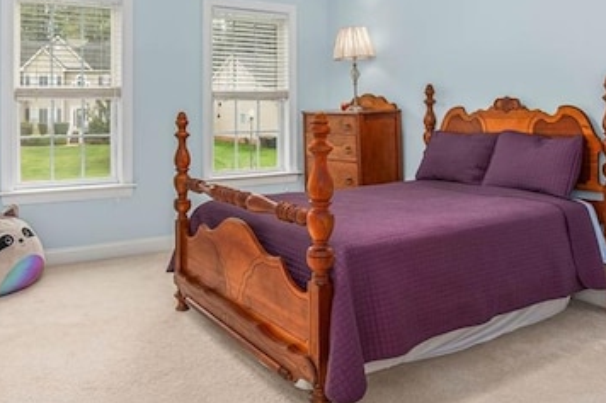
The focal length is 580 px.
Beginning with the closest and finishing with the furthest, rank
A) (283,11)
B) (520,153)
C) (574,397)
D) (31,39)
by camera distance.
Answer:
(574,397), (520,153), (31,39), (283,11)

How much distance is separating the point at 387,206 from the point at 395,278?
80 cm

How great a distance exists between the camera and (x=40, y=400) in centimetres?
244

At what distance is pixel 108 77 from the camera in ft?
15.1

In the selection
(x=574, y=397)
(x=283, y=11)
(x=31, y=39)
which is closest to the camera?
(x=574, y=397)

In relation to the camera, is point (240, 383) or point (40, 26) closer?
point (240, 383)

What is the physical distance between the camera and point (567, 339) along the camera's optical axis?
10.2 ft

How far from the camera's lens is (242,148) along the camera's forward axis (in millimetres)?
5403

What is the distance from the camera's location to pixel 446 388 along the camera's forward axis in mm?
2560

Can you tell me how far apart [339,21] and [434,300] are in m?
3.66

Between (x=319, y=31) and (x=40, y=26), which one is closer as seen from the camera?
(x=40, y=26)

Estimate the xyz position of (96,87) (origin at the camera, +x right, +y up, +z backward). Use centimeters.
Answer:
(-165, 91, -455)

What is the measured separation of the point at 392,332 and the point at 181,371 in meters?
1.00

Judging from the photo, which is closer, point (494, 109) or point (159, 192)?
point (494, 109)

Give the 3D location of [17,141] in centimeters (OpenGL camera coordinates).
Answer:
(-213, 45, -429)

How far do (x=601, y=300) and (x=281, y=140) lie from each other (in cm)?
308

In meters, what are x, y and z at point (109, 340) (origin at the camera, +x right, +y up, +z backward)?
(-0.99, -0.71, -3.06)

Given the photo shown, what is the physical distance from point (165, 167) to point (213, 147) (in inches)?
20.3

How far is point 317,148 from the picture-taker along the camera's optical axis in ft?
7.10

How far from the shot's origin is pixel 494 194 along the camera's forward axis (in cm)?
344

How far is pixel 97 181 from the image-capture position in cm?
468

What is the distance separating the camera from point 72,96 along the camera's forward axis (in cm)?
448

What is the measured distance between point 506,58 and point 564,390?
2317 millimetres
